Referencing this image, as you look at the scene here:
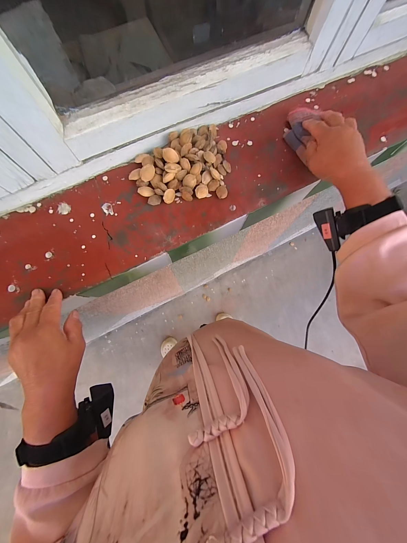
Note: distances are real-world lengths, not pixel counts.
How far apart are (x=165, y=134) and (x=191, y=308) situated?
101.3 cm

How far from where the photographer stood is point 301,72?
363mm

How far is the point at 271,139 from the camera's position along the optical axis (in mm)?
381

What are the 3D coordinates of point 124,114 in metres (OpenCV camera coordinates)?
(-0.110, -0.219, 0.291)

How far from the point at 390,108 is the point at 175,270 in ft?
2.074

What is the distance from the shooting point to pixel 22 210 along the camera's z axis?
34.2 centimetres

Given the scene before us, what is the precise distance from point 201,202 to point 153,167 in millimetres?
96

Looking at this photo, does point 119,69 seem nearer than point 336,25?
No

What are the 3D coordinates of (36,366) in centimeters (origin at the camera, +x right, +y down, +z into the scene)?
(-19.7, 11.2, 24.4)

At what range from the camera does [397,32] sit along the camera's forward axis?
38.3cm

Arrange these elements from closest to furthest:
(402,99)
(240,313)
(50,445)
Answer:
1. (50,445)
2. (402,99)
3. (240,313)

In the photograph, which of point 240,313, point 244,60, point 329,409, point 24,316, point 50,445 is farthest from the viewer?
point 240,313

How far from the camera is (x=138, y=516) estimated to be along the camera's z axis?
0.141 meters

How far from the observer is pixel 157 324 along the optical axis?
124.3cm

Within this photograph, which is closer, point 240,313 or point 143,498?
point 143,498

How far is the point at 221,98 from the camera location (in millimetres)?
337

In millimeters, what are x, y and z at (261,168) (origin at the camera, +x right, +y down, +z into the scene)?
(102, -182, 367)

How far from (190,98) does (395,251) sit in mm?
354

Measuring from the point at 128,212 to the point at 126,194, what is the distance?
0.033 m

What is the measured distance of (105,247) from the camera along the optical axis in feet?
1.090

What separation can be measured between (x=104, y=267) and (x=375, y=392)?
357 millimetres

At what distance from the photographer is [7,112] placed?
23.0 cm

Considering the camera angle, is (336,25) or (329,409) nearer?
(329,409)
